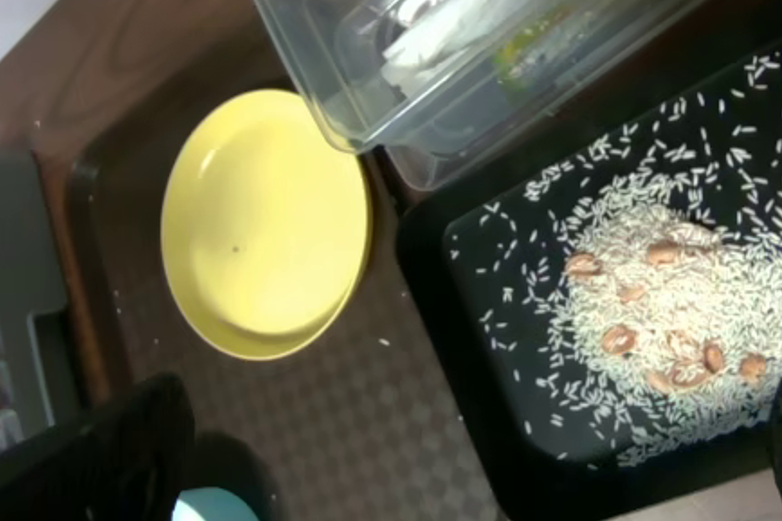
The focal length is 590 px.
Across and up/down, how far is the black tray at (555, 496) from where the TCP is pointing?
45 millimeters to the right, 203 millimeters down
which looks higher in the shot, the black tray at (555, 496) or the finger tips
the finger tips
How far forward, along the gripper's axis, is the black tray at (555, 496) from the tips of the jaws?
154 millimeters
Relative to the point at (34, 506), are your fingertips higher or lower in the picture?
higher
